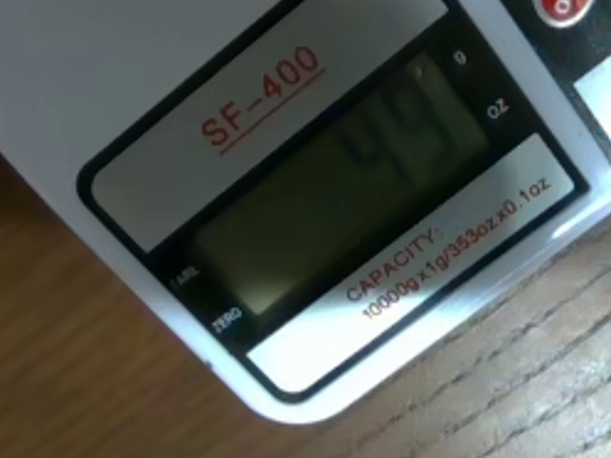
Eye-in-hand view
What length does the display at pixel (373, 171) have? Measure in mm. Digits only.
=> 51
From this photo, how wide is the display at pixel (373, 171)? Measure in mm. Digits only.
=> 19
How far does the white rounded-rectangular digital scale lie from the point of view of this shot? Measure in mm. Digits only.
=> 130
